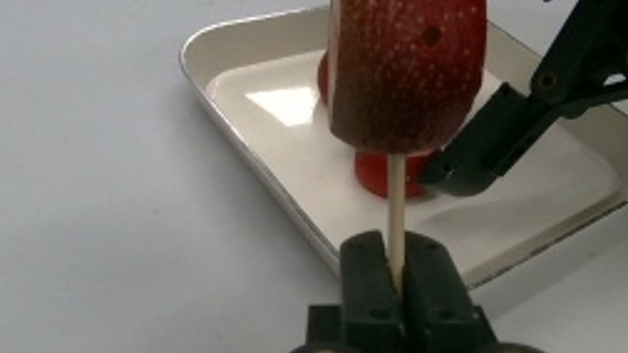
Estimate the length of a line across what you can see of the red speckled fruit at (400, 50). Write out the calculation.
Physical size ≈ 2.3 cm
Edges: (329, 46), (485, 55)
Size in pixels = √((485 - 329)² + (55 - 46)²) = 156 px
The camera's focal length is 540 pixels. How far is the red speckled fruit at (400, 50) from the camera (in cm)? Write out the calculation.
Distance = focal length · physical size / size in pixels = 540 · 2.3 / 156 = 8.0 cm
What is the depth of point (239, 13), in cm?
26.5
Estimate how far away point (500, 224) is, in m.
0.189
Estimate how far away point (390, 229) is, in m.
0.092
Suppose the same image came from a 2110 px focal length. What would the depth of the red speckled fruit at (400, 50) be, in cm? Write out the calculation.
Distance = focal length · physical size / size in pixels = 2110 · 2.3 / 156 = 31.1 cm
